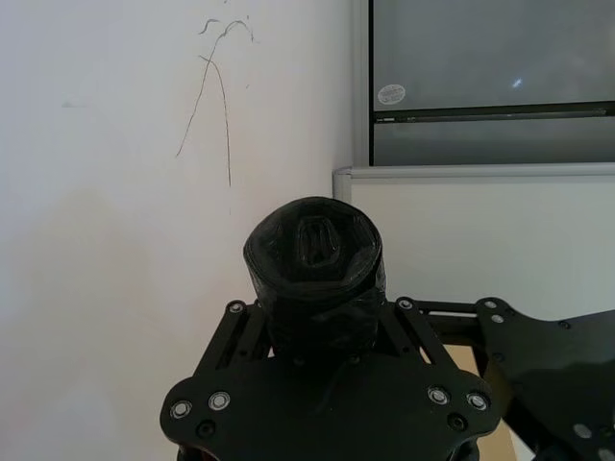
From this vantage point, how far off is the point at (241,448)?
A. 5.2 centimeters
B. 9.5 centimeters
B. 9.5 centimeters
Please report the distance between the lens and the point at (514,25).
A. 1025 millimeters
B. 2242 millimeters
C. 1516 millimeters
A. 1025 millimeters
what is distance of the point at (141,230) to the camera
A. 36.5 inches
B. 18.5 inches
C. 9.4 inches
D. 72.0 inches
C. 9.4 inches
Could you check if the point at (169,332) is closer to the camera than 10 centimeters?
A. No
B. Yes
A. No
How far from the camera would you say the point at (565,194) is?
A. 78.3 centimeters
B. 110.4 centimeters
A. 78.3 centimeters
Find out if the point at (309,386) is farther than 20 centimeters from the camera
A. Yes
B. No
B. No
